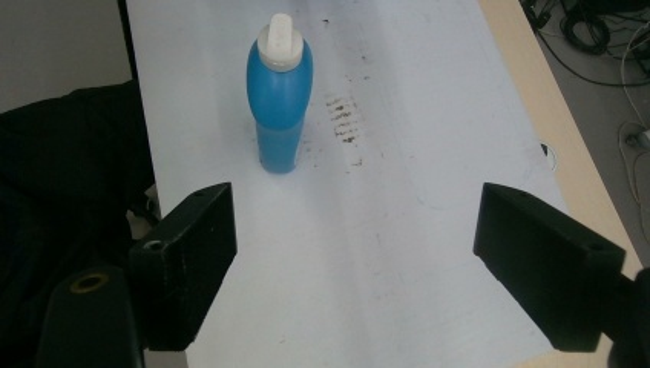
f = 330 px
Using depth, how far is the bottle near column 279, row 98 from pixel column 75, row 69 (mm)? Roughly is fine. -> about 1175 mm
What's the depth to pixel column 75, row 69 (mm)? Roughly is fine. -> about 1081 mm
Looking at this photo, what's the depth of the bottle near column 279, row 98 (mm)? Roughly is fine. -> about 256 mm
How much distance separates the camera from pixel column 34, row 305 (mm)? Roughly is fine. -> about 431 mm
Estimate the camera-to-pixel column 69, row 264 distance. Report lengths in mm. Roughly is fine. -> about 463 mm
